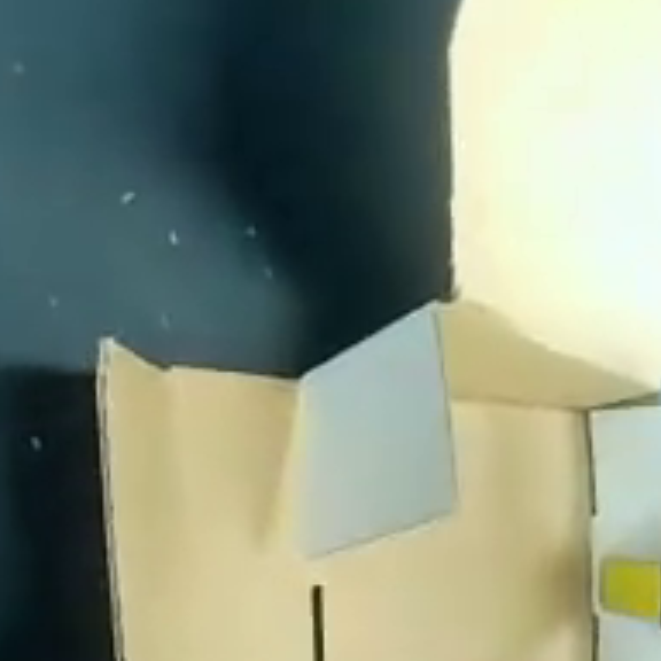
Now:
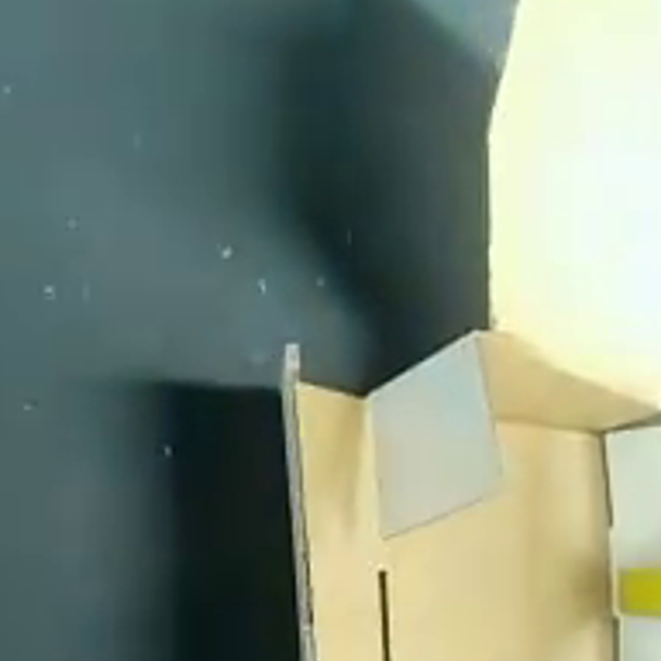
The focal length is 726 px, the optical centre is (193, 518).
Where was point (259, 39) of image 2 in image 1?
out of view
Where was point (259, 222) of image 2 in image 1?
[160, 174]
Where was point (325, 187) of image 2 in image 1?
[251, 133]
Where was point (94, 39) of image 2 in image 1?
out of view
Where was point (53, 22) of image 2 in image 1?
out of view
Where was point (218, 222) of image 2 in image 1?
[104, 175]
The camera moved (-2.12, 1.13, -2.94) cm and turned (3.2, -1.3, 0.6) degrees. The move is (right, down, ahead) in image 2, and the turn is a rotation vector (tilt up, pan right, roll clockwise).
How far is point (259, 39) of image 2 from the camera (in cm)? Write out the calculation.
Match in image 1: out of view, so can't triangulate
Estimated depth ≈ 18.0 cm
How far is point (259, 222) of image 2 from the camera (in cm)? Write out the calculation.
Match in image 1: (160, 174)
Lens distortion: too large to triangulate
Estimated depth ≈ 17.2 cm
